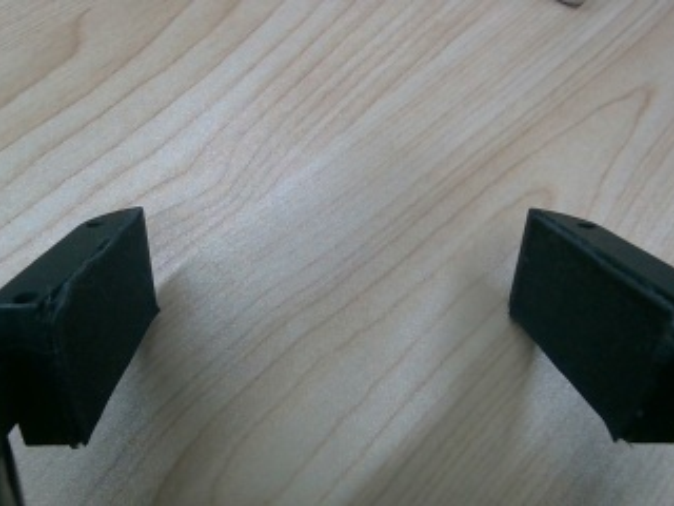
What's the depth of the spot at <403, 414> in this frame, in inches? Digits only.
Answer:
3.8
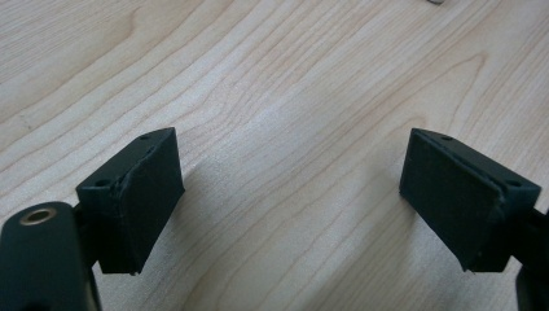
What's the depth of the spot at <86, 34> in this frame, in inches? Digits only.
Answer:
5.2
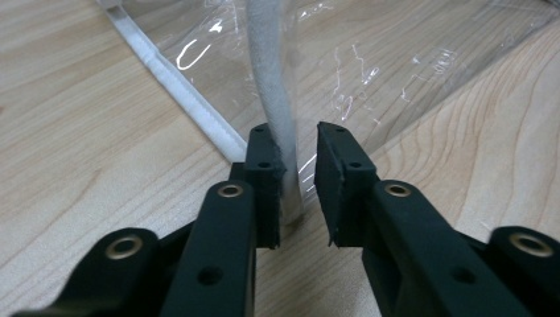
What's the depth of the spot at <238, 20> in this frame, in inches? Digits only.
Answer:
6.6
